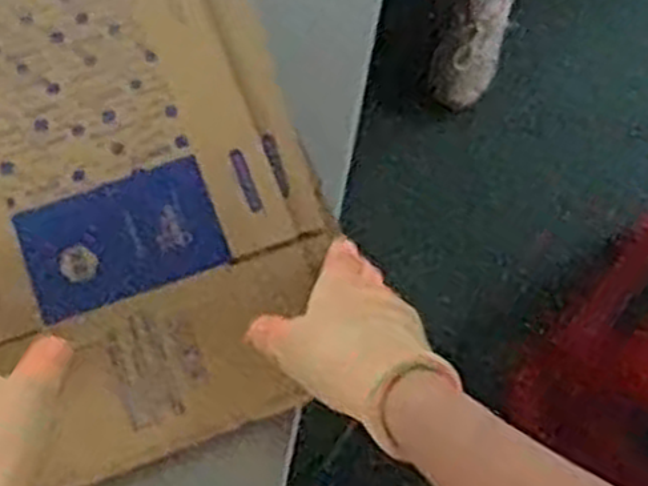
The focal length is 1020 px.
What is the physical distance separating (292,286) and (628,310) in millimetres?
732

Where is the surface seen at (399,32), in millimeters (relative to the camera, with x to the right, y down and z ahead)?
(108, -299, 1441)

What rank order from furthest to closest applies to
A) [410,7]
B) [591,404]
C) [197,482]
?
[410,7]
[591,404]
[197,482]

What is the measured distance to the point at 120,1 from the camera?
670 millimetres

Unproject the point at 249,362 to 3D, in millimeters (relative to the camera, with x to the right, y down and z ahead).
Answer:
(-45, 72, 617)

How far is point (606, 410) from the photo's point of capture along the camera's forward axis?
1224 mm

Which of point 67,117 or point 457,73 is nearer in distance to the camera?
point 67,117

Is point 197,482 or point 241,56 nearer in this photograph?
point 241,56

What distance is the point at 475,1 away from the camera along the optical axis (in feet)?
4.689

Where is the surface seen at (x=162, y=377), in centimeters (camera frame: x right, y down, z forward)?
(-9.5, 7.9, 60.0)

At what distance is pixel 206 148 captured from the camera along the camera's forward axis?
2.104 feet

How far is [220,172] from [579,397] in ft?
2.588

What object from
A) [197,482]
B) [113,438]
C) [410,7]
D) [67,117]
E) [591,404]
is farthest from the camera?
[410,7]

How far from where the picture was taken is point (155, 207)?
628mm

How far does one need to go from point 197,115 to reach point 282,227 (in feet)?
0.301

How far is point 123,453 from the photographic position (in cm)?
58.8

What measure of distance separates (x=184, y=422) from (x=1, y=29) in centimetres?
28.4

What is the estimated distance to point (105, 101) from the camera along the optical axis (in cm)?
64.9

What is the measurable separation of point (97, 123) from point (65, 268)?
0.098 m

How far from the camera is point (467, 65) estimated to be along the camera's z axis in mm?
1485

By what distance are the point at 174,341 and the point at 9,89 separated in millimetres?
198

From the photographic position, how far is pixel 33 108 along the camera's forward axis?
0.644 meters

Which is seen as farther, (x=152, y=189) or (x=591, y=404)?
(x=591, y=404)
